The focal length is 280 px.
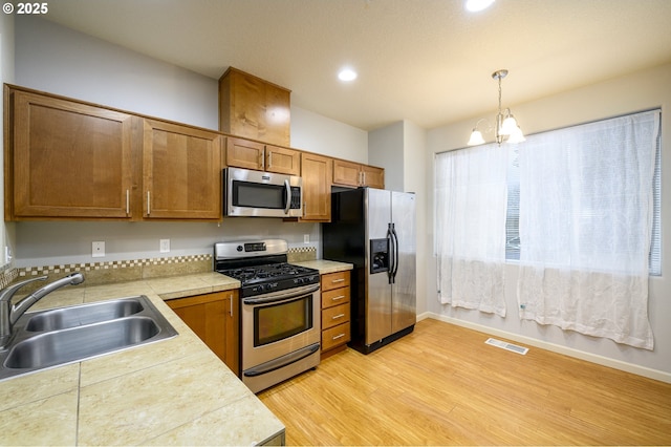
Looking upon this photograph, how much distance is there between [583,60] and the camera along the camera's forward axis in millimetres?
2367

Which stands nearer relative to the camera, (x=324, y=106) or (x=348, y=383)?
(x=348, y=383)

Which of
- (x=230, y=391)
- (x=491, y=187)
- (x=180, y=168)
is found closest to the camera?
(x=230, y=391)

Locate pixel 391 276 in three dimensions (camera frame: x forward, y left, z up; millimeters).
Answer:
(3221, -651, -615)

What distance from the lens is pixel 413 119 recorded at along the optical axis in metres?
3.74

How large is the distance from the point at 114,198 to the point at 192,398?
1.75 meters

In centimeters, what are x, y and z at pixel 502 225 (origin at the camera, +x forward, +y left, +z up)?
(339, -205, -2)

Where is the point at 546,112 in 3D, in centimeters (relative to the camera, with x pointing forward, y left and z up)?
(306, -233, 122)

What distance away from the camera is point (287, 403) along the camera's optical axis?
7.07ft

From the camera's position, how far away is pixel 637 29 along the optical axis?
1991mm

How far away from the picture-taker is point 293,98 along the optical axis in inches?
124

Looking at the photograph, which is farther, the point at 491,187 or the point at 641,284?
the point at 491,187

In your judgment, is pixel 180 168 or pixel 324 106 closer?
pixel 180 168

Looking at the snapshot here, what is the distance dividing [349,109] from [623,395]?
147 inches

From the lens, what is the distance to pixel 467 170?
369 cm

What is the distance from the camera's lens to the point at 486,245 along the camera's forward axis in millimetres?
3510

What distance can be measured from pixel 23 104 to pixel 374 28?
2.26 m

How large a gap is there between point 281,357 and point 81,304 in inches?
56.7

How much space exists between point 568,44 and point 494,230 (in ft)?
6.47

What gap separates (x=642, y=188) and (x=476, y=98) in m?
1.73

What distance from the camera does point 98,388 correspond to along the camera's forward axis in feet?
2.70

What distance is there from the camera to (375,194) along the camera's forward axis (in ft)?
10.1

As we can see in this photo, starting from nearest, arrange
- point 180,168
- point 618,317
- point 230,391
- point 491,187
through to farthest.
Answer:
1. point 230,391
2. point 180,168
3. point 618,317
4. point 491,187
